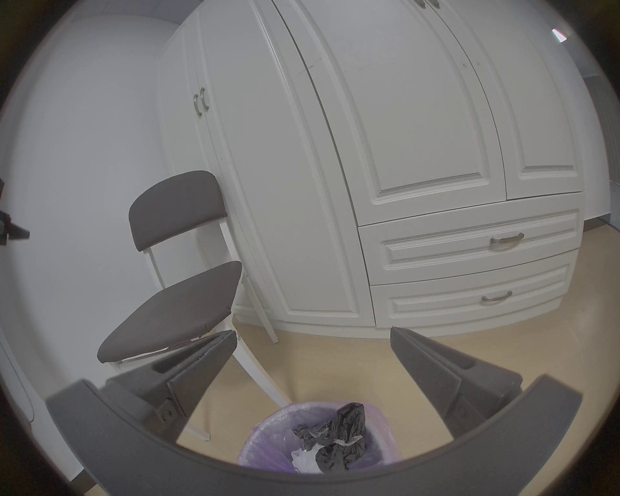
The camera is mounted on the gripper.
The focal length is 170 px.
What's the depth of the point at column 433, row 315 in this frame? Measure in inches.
It's about 17 in away.

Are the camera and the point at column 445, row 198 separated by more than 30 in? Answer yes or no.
No.

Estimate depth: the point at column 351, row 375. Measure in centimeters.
It's about 47 cm away.

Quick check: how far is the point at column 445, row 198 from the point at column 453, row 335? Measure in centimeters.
They're about 48 cm apart.

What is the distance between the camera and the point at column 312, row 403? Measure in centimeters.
40 cm from the camera.

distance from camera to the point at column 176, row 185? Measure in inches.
19 in, roughly.

